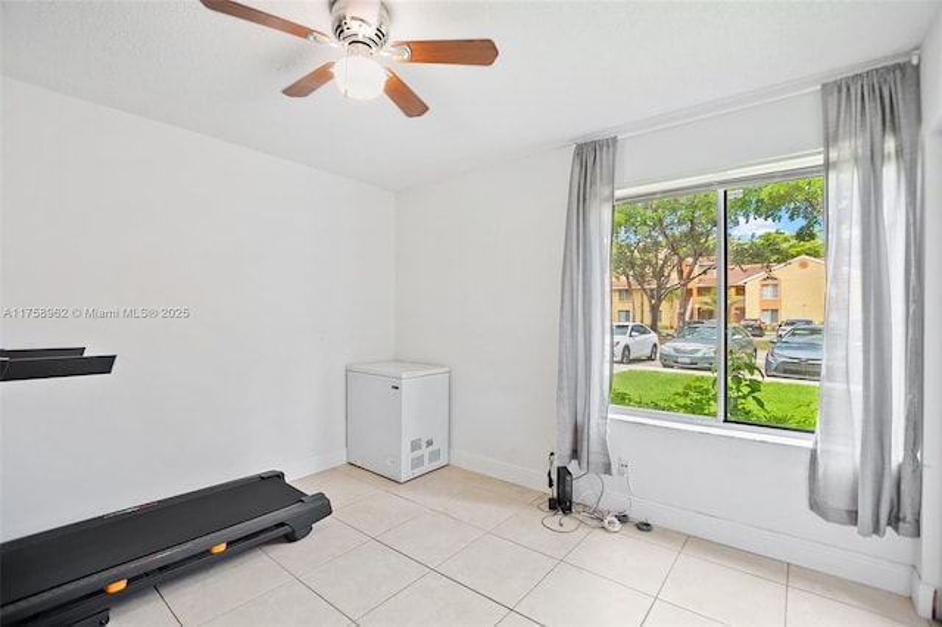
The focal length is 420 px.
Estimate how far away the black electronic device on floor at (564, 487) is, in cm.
276.4
